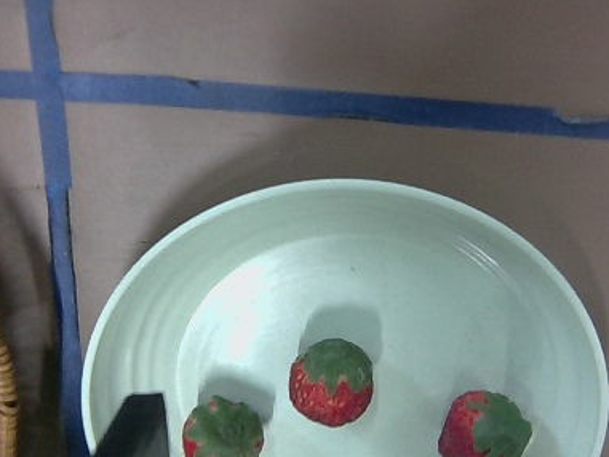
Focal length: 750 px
Grasp planning: width of the strawberry at (330, 377)? Give it in centimeters. Round it. Write numbers in words.
three centimetres
Distance of the strawberry at (330, 377) from the lens? Give it in centimeters. Round it. Write numbers in words.
twenty-seven centimetres
